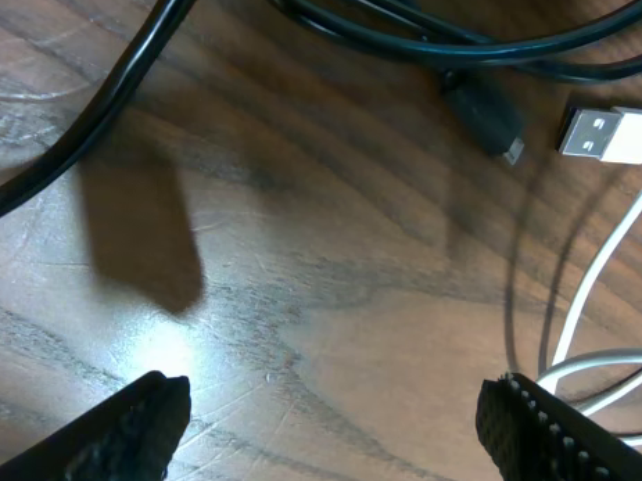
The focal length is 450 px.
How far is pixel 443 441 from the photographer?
0.153 m

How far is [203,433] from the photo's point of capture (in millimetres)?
129

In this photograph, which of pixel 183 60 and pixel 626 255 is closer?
pixel 183 60

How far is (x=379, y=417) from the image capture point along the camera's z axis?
0.142 meters

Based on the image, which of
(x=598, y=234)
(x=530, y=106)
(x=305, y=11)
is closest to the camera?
(x=305, y=11)

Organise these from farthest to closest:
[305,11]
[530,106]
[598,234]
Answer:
1. [598,234]
2. [530,106]
3. [305,11]

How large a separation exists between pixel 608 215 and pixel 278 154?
100 mm

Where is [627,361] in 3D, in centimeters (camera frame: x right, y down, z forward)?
(10.5, 4.1, 15.0)

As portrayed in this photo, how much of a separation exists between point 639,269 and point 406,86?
10.4 cm

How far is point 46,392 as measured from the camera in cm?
11.3

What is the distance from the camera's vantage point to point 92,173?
9.5 cm

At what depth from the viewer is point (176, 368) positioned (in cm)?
11.8

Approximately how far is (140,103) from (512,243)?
0.101 meters

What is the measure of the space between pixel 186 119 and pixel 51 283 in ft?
0.158

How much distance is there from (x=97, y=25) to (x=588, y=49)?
0.363ft

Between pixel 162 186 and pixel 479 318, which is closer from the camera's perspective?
pixel 162 186

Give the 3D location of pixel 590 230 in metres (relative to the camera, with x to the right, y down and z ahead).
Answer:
(0.081, -0.003, 0.131)

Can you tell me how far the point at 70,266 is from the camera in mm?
102

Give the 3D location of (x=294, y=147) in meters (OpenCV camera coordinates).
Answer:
(-0.006, -0.021, 0.102)

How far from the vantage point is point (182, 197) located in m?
0.101

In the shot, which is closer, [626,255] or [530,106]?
[530,106]

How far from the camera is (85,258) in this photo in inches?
4.01

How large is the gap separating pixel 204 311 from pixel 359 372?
5.0 centimetres
